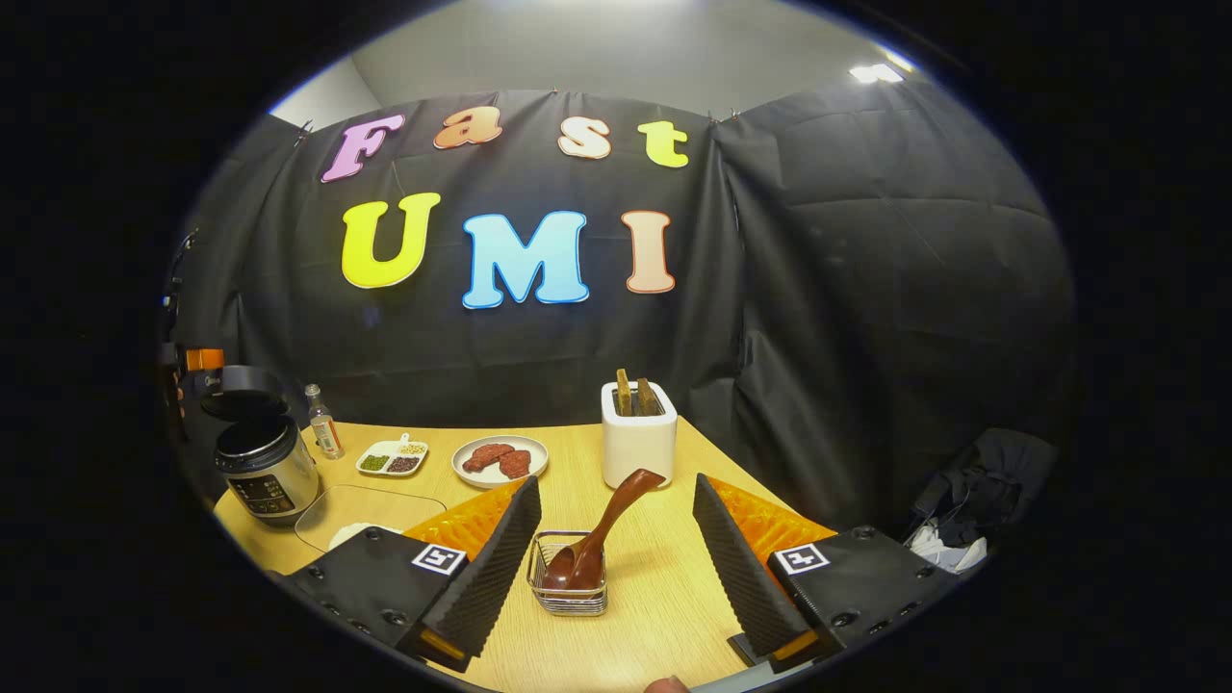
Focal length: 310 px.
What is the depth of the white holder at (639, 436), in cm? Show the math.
True size ≈ 11.6 cm
Edges: (603, 435), (675, 434)
Apparent size = √((675 − 603)² + (435 − 434)²) = 72 px
Depth = focal length × true size / apparent size = 310 × 11.6 / 72 = 49.9 cm
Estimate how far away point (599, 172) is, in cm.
84.5
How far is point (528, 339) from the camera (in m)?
0.850
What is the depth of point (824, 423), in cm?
77.5
